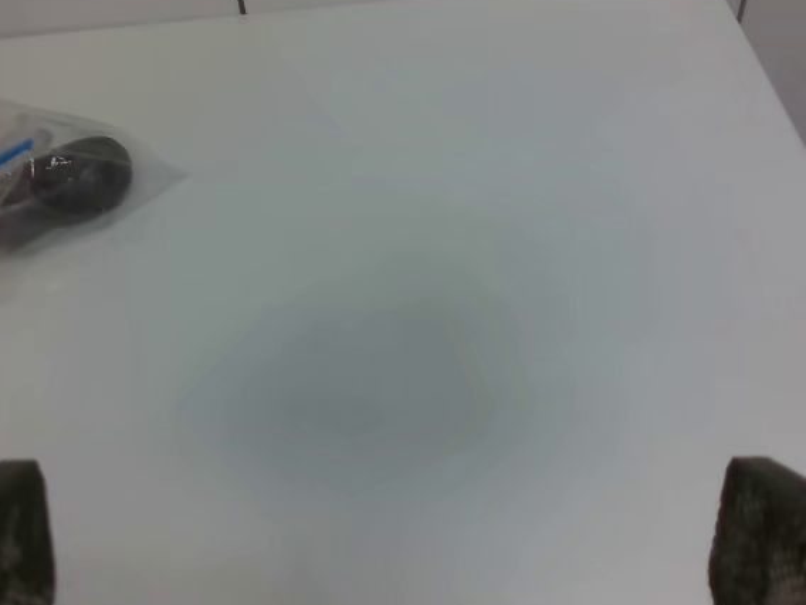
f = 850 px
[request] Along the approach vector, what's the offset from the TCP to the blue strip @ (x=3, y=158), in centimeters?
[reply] 39.9 cm
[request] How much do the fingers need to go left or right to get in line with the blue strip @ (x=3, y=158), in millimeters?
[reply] left by 205 mm
